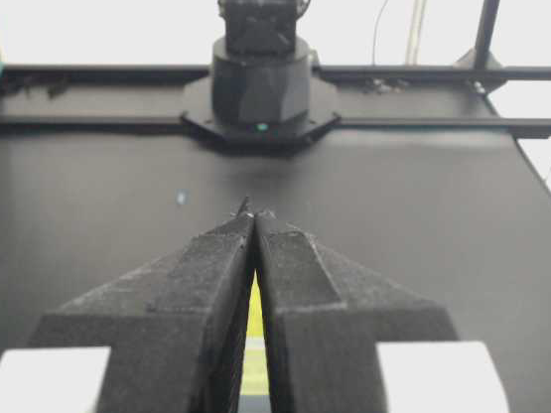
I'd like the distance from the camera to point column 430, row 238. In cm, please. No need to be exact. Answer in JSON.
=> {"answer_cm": 62}
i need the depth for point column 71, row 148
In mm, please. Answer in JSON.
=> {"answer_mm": 768}
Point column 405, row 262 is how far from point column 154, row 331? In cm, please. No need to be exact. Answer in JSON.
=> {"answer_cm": 53}
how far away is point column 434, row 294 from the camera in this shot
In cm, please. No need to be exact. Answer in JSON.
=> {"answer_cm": 55}
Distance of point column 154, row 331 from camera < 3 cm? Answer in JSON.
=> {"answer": false}
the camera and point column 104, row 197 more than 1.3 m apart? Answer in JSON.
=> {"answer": false}
